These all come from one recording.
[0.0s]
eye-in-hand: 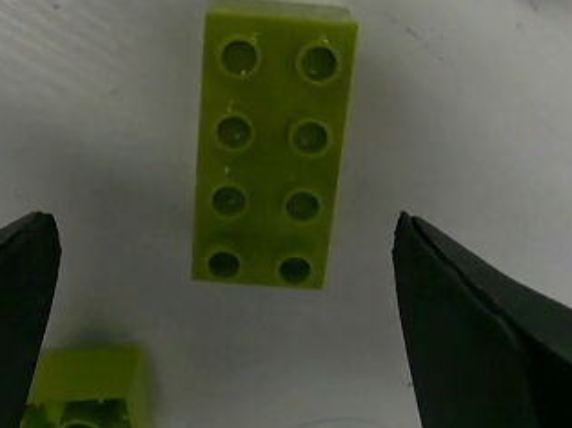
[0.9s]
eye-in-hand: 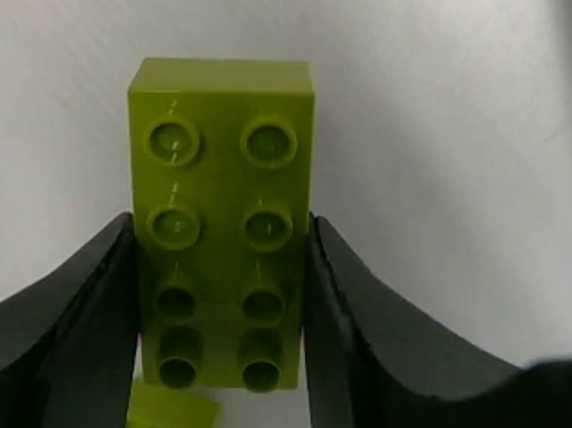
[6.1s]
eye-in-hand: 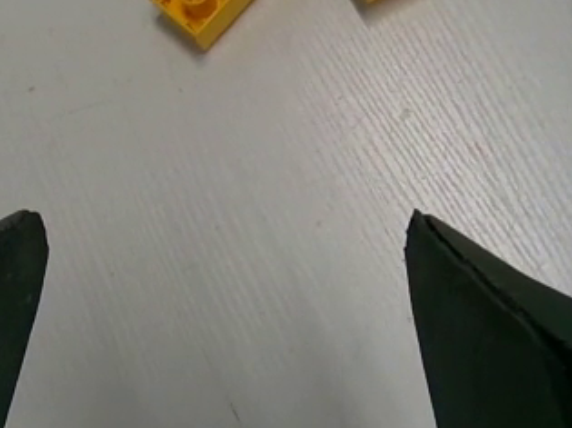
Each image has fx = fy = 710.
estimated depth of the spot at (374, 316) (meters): 0.297
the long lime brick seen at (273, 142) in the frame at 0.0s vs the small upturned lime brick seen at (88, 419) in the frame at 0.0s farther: small upturned lime brick
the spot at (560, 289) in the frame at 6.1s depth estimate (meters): 0.291
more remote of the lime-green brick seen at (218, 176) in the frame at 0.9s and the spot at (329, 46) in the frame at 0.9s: spot at (329, 46) in the frame at 0.9s
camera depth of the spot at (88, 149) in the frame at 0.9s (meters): 0.220
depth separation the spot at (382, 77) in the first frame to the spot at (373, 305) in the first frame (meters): 0.029
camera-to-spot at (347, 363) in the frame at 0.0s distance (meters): 0.203
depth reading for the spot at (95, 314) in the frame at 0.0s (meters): 0.193
